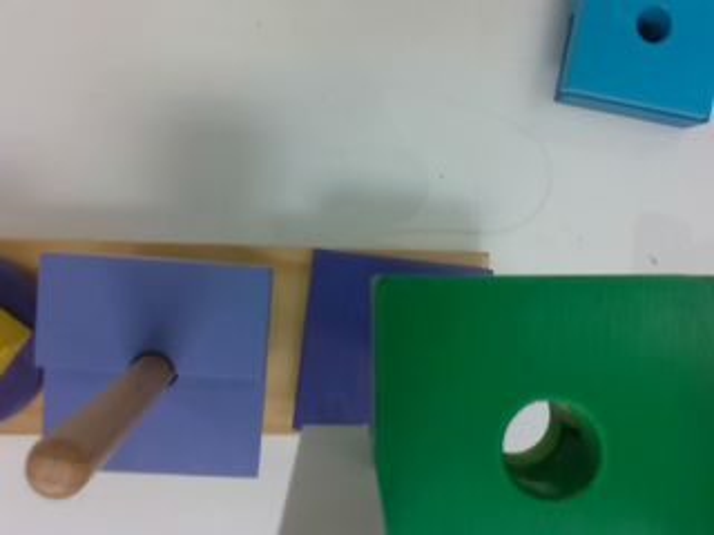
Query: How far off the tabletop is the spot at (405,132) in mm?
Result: 0 millimetres.
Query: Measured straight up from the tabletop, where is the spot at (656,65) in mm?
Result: 24 millimetres.
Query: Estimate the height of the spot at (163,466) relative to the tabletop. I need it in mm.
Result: 81 millimetres.
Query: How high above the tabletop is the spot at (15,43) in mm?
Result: 0 millimetres.
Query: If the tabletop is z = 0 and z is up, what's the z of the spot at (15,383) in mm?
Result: 39 millimetres.
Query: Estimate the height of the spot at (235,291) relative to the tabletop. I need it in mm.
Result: 88 millimetres.
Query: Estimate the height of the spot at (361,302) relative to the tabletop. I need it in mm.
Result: 36 millimetres.
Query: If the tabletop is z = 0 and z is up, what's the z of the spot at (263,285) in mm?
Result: 87 millimetres.
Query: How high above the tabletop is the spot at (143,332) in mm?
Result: 90 millimetres.
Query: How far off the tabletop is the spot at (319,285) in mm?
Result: 35 millimetres.
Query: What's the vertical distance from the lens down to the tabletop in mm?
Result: 330 millimetres.
